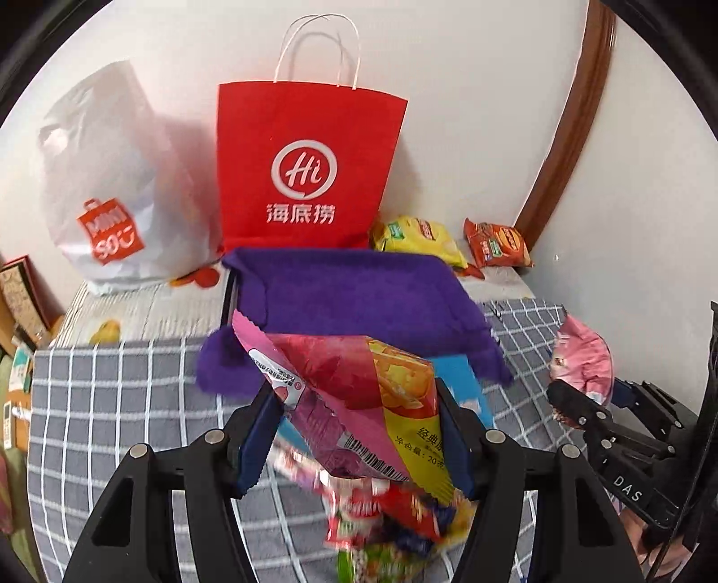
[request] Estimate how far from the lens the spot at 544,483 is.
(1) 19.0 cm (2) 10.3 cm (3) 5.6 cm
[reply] 3
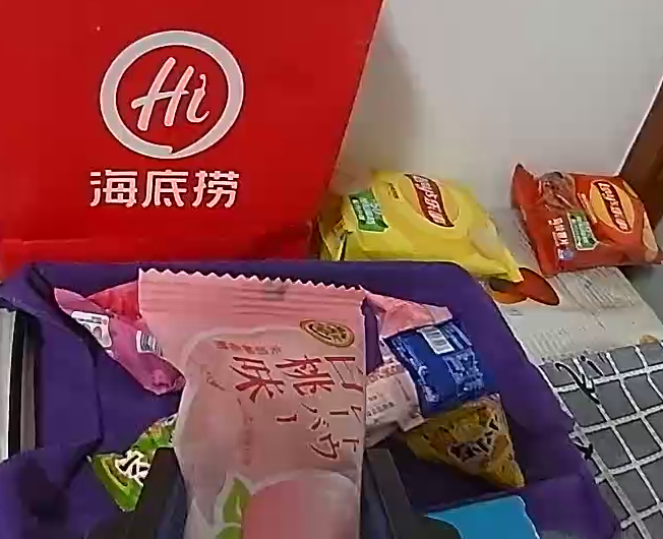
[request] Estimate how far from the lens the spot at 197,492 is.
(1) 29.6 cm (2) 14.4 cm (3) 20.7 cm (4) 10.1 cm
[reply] 4
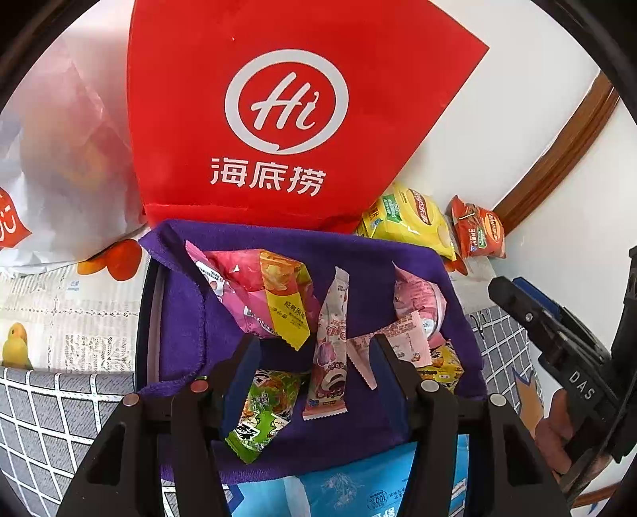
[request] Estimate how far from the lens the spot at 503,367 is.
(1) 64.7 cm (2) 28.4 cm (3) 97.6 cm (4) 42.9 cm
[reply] 2
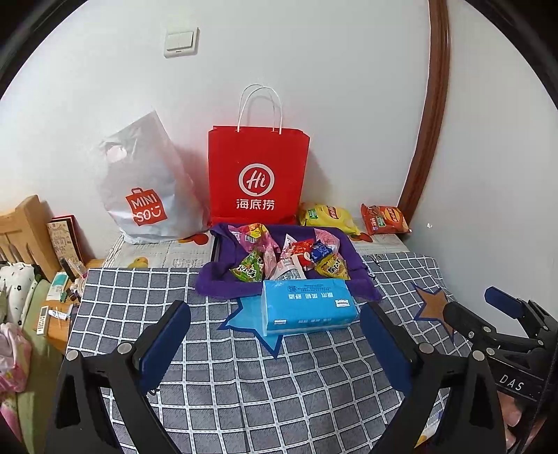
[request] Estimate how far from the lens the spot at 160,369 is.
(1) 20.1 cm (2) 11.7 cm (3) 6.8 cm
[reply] 3
